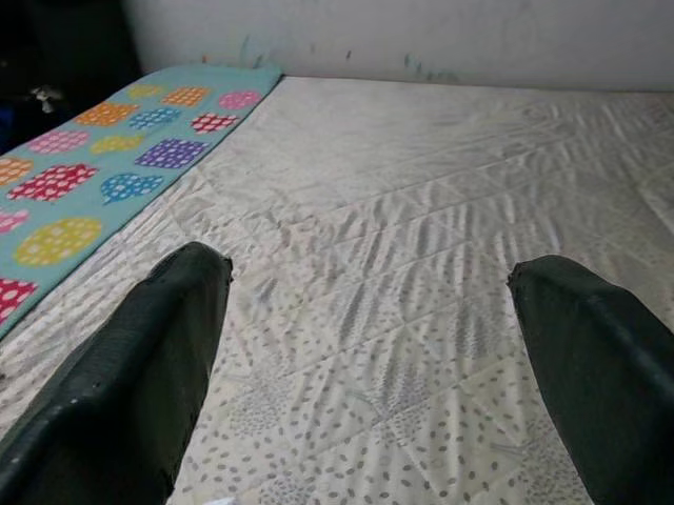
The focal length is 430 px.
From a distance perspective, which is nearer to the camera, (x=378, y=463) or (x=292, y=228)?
(x=378, y=463)

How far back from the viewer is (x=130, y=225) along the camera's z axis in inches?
29.96

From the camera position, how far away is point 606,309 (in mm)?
71

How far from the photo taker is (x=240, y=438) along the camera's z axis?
0.44 m

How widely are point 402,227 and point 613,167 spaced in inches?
19.42

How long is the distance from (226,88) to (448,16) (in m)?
0.68

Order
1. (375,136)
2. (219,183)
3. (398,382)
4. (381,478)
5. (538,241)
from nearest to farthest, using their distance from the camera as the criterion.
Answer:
1. (381,478)
2. (398,382)
3. (538,241)
4. (219,183)
5. (375,136)

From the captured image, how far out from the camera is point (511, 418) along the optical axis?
0.45 meters

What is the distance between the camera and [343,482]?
0.41 meters

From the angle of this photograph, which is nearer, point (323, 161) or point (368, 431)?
point (368, 431)

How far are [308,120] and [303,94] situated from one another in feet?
0.66

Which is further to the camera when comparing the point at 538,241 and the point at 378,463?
the point at 538,241

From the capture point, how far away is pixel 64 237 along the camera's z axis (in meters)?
0.74

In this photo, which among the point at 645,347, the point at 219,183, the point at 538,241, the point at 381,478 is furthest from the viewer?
the point at 219,183

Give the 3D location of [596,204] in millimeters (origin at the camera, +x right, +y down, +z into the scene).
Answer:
(469, -82, 764)

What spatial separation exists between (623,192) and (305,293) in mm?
636

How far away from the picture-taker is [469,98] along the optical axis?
1.19m

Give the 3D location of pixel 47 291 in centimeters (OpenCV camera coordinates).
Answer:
(-42.5, 6.2, 63.3)

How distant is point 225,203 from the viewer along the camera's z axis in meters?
0.80

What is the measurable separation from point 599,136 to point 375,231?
0.64 m

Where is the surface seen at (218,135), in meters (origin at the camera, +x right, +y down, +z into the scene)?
(-0.286, -0.282, 1.047)

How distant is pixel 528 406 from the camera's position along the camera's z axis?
46.0 centimetres

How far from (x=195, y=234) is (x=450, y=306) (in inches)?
17.18
